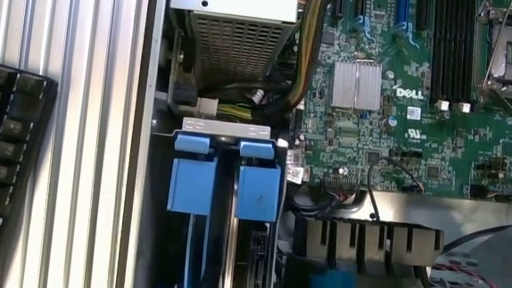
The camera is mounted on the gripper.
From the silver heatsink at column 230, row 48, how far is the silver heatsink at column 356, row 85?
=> roughly 14.5 cm
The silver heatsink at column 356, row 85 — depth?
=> roughly 31.1 cm
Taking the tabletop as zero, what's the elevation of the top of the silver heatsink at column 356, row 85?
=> roughly 2.9 cm
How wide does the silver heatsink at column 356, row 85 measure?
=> roughly 4.3 cm
